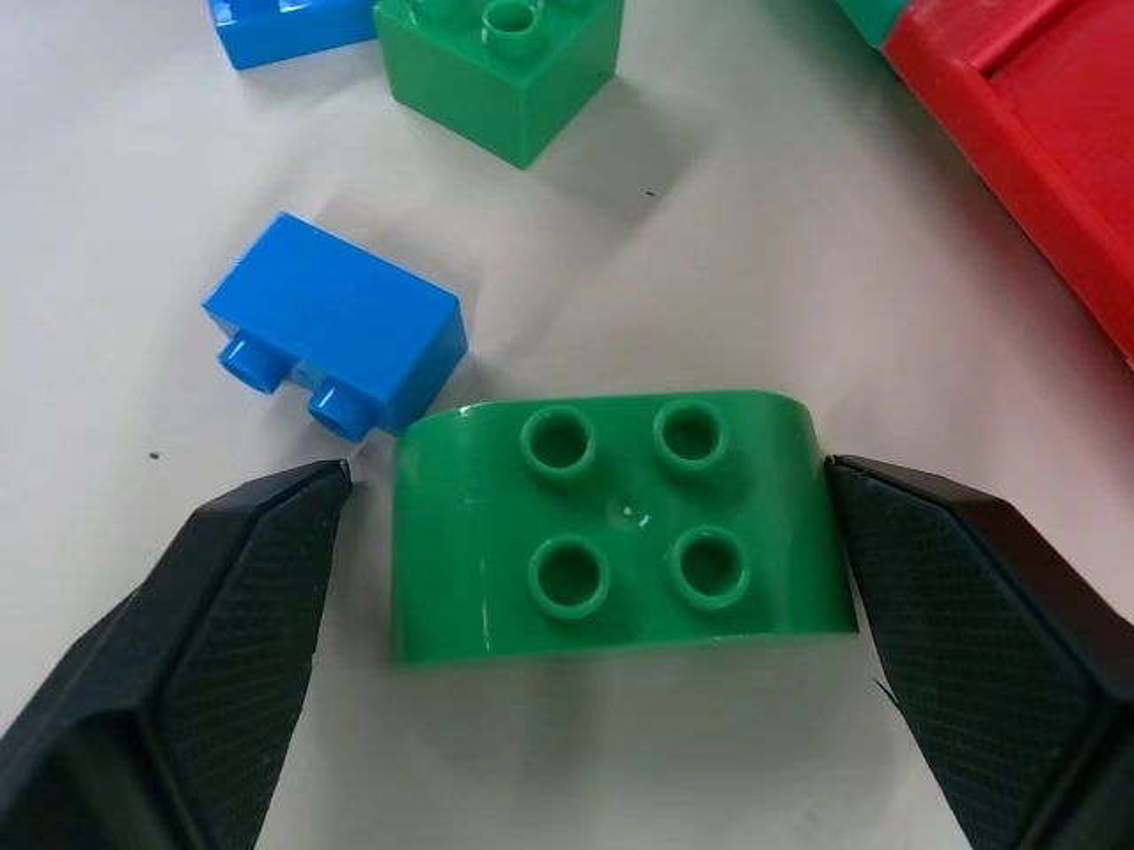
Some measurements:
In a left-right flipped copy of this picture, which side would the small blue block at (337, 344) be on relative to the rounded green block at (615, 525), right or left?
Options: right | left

right

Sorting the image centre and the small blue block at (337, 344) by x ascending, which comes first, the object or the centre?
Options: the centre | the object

the object

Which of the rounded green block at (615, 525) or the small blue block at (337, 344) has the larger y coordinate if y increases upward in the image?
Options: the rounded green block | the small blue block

the small blue block

